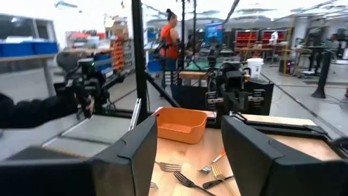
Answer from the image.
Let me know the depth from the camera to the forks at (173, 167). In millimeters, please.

I'd estimate 518 mm.

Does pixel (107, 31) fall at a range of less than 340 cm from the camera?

No.

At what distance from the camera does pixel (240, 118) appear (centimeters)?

The camera is 77.1 cm from pixel (240, 118).

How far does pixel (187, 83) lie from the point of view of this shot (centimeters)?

It's roughly 207.4 cm from the lens.

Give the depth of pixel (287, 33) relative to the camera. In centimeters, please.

The camera is 445.6 cm from pixel (287, 33).

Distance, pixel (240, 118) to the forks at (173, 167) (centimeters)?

They're about 40.7 cm apart.

